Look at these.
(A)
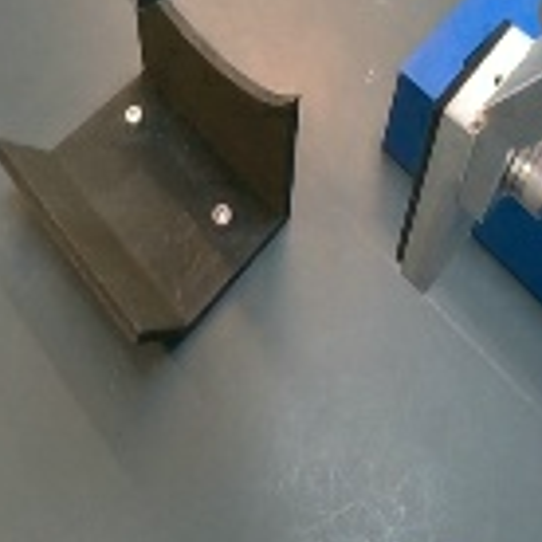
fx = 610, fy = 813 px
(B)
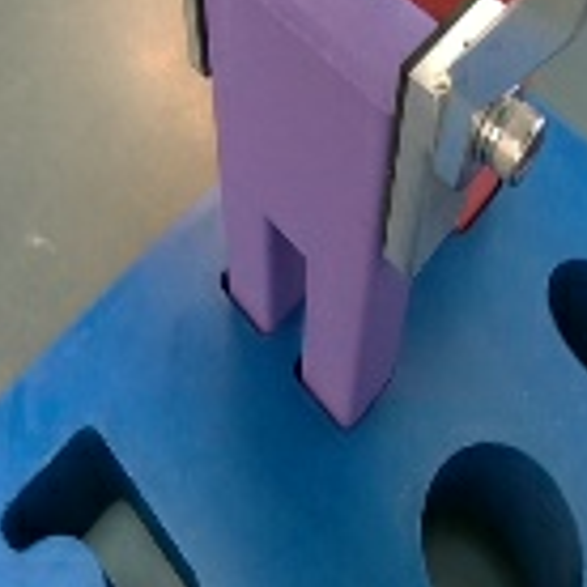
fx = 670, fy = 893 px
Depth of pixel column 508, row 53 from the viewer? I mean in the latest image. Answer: 101 mm
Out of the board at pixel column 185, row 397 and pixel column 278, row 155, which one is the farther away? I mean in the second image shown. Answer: the board at pixel column 185, row 397
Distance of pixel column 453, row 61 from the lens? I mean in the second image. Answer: 108 mm
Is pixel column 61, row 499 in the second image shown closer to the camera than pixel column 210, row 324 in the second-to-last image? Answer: yes
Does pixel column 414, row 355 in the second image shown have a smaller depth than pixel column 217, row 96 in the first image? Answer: yes
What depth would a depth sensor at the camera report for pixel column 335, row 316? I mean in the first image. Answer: 322 mm
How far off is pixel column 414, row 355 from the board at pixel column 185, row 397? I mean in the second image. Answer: 69 mm
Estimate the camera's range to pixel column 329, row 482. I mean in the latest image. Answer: 185 mm
